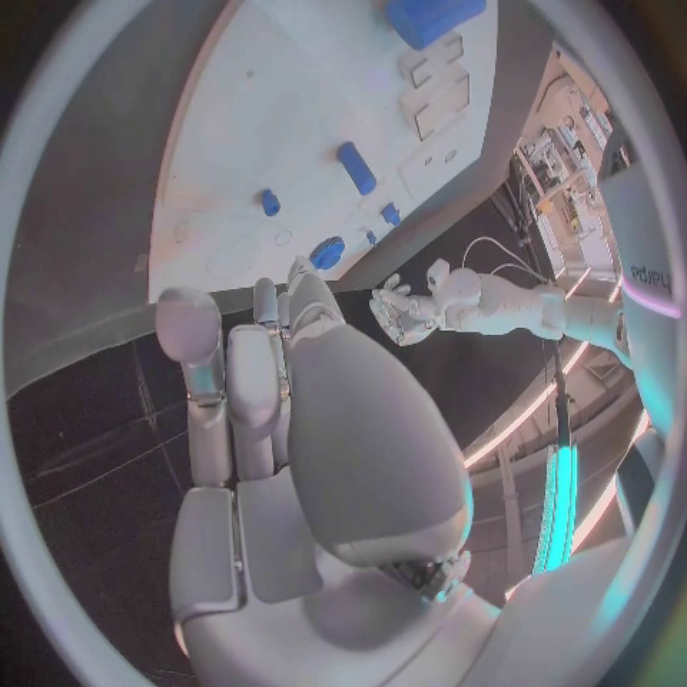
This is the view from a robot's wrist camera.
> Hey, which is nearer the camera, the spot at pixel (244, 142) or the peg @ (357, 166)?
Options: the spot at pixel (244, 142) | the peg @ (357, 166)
the spot at pixel (244, 142)
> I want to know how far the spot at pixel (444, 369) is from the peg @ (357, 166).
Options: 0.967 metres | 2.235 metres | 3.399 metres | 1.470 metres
0.967 metres
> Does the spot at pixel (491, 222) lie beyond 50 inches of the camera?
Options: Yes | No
No
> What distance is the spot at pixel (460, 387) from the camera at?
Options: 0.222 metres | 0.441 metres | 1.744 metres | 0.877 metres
0.877 metres
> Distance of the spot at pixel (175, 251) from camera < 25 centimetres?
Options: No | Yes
Yes
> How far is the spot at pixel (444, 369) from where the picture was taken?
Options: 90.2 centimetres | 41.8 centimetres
90.2 centimetres
